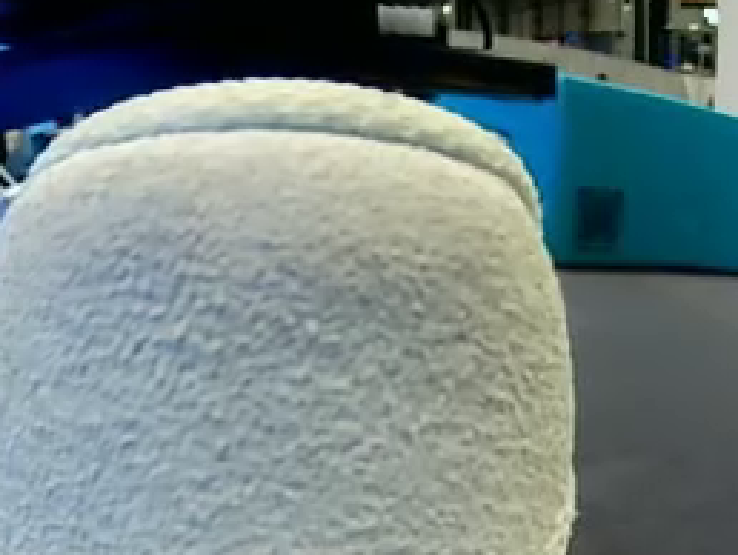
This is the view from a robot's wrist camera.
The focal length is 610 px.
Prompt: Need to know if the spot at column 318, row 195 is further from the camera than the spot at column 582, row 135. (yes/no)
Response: no

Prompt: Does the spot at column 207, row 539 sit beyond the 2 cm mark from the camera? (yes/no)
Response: yes

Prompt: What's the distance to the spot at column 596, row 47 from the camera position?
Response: 627.4 cm

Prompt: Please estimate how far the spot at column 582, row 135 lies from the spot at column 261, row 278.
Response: 40.5 cm

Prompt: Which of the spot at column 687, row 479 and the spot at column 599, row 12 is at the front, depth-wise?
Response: the spot at column 687, row 479

